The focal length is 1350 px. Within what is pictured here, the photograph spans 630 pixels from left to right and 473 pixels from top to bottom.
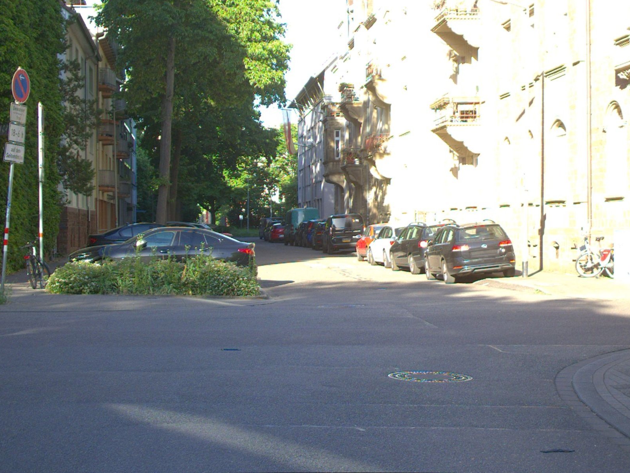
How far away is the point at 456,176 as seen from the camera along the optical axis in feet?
172

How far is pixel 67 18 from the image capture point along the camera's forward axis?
44896mm

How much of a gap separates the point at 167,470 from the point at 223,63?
4532 centimetres

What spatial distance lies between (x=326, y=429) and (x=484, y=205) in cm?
3664

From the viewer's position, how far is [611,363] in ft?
45.2

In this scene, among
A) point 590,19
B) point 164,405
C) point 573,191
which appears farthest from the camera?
point 573,191

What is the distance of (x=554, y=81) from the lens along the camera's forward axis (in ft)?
120

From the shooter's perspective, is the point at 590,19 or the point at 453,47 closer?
the point at 590,19

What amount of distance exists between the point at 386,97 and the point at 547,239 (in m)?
30.9

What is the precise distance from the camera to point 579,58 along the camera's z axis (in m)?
34.0

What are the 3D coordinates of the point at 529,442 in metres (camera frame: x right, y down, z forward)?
(1.44, 1.36, 9.01)

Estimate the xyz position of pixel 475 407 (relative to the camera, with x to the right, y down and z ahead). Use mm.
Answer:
(1247, 1325, 10497)

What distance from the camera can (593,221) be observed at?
3298 cm

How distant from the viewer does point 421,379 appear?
1232cm

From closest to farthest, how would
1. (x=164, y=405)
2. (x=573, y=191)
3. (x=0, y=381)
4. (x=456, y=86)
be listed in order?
(x=164, y=405) → (x=0, y=381) → (x=573, y=191) → (x=456, y=86)

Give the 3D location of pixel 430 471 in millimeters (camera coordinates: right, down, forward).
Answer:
(678, 1366, 7901)

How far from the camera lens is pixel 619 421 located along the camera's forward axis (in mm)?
9969

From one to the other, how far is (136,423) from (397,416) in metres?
1.95

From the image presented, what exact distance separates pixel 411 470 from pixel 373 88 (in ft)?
226

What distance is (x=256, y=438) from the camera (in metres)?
8.86

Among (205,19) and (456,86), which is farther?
(456,86)

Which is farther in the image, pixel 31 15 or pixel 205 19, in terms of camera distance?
pixel 205 19

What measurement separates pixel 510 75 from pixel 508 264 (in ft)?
39.9
